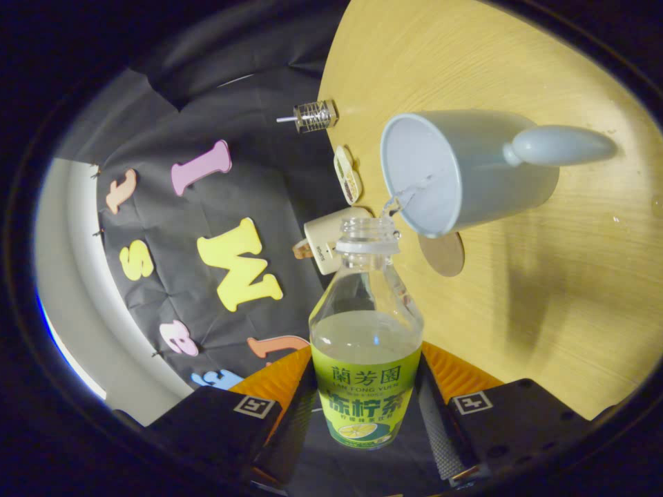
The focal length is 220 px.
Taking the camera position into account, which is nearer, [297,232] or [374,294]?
[374,294]

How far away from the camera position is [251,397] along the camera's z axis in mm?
71

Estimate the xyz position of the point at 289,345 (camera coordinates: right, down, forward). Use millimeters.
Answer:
(-203, 491, 898)

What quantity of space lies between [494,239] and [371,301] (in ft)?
0.47

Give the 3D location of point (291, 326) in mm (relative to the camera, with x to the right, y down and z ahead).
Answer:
(-177, 374, 878)

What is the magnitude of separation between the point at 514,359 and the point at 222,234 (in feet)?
3.05

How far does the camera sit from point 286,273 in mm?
829

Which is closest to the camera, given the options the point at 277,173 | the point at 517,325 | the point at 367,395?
the point at 367,395

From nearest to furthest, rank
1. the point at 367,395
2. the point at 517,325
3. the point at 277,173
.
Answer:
the point at 367,395, the point at 517,325, the point at 277,173

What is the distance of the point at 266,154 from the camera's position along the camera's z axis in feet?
2.40

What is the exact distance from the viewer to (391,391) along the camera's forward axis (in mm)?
95

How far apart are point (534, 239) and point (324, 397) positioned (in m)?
0.20

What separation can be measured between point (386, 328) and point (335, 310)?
0.03 meters

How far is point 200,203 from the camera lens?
77.4 cm

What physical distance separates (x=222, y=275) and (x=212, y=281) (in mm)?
65

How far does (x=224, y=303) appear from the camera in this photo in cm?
86.6

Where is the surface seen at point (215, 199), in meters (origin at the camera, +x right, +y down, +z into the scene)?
(-0.462, -0.220, 0.769)

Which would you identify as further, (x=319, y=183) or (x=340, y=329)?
(x=319, y=183)

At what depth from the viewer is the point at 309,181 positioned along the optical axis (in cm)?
75.6

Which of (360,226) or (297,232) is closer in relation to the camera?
(360,226)

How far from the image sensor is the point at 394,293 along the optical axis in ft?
0.36

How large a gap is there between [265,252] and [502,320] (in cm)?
77.6

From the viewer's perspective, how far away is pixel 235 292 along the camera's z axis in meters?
0.85
